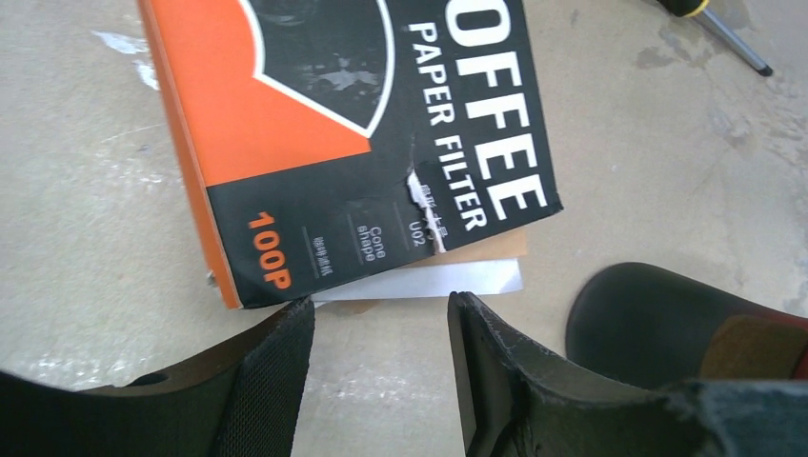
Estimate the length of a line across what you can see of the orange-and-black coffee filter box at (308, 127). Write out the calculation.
Real size: about 13.7 cm
Edges: (179, 158), (535, 75)
Apparent size = sqrt((535 - 179)^2 + (158 - 75)^2) = 366 px
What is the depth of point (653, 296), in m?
0.21
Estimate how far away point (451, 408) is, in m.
0.22
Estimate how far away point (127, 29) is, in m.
0.16
